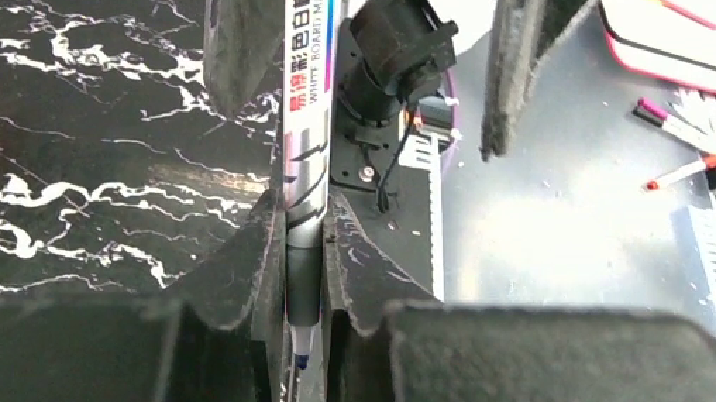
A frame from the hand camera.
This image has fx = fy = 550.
In camera coordinates, the marker seen at column 302, row 220 has a depth of 12.4 cm.
